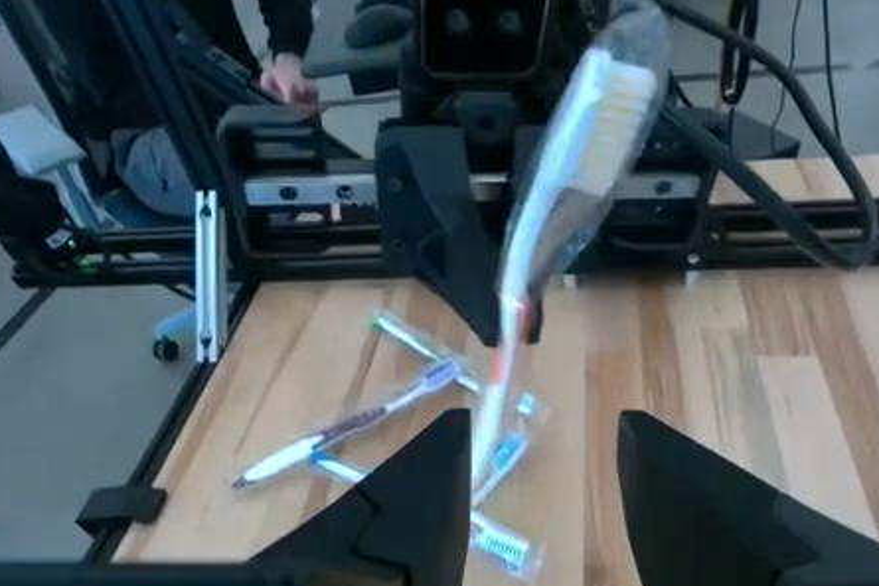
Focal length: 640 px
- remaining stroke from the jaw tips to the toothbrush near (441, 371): 0.37 m
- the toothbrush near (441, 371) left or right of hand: Left
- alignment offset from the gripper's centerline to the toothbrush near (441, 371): 0.05 m left, then 0.16 m down
